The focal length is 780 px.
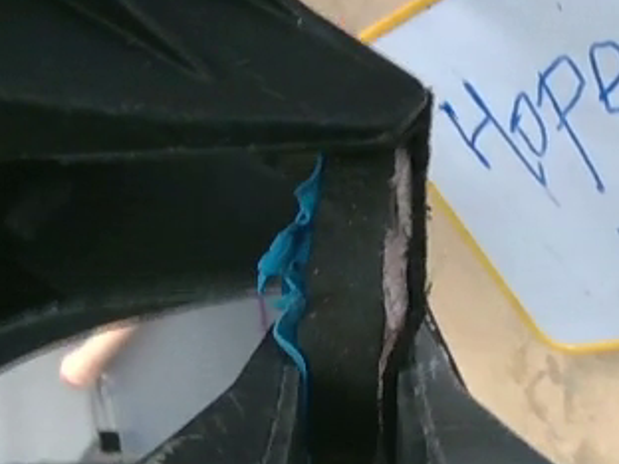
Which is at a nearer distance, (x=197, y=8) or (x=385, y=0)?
(x=197, y=8)

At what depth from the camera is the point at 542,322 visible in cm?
42.5

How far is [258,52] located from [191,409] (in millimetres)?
723

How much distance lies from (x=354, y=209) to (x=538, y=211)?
26.3 centimetres

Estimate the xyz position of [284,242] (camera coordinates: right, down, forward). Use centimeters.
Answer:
(-0.4, 0.2, 13.6)

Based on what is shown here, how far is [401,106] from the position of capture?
0.14 metres

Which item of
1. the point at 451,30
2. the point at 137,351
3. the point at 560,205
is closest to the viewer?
the point at 451,30

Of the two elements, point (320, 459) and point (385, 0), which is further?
point (385, 0)

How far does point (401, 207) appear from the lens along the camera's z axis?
0.14 metres

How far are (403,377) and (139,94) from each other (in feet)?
0.21

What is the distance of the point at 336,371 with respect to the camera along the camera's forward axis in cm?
12.0

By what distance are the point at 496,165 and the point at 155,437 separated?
62.7cm

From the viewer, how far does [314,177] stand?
138 mm

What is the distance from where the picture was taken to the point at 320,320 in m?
0.12

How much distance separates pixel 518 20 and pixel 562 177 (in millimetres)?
79

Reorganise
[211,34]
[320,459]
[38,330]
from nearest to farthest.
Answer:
[320,459] < [211,34] < [38,330]

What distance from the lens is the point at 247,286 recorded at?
0.16 m

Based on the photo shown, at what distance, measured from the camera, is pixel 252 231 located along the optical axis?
16.8 cm

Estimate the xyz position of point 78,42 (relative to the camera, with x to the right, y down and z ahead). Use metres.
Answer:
(-0.040, -0.033, 0.137)

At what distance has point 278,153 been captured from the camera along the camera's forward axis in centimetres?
13.8

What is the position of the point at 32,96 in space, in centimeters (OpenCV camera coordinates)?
(-4.3, -2.1, 12.4)

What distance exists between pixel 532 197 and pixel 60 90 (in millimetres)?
286

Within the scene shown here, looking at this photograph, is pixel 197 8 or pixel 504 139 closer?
pixel 197 8
